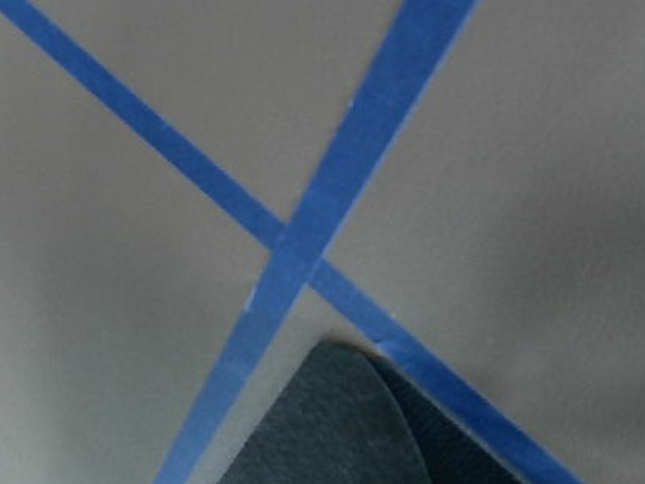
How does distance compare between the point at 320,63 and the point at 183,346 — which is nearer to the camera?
the point at 320,63

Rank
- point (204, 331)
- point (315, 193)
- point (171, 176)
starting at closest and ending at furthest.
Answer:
point (315, 193) → point (171, 176) → point (204, 331)

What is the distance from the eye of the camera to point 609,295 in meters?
0.119

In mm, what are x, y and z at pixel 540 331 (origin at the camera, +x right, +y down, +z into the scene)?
(39, 16, 131)

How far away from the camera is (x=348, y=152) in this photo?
0.446 ft

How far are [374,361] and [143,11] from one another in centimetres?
9.0

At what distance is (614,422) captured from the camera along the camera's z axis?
13.1 centimetres

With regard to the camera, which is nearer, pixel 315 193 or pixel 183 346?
pixel 315 193

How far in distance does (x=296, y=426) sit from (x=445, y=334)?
2.34 inches

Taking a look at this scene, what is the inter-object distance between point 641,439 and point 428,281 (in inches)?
1.80

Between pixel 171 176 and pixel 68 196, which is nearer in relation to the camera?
pixel 171 176

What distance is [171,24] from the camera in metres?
0.146

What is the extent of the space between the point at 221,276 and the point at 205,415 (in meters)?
0.060

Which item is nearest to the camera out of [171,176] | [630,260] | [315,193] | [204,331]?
[630,260]

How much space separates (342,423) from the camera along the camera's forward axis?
17.4cm

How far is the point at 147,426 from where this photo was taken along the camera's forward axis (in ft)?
0.819

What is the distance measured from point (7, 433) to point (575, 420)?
0.288 meters

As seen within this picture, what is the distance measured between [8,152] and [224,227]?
0.279ft

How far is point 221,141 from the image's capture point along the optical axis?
0.510 ft

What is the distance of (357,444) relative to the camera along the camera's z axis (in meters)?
0.174

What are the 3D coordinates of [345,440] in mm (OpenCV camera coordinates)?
(5, 47, 176)

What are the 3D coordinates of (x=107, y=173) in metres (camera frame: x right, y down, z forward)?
(-0.056, -0.018, 0.187)

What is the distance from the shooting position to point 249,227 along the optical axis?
0.164 meters
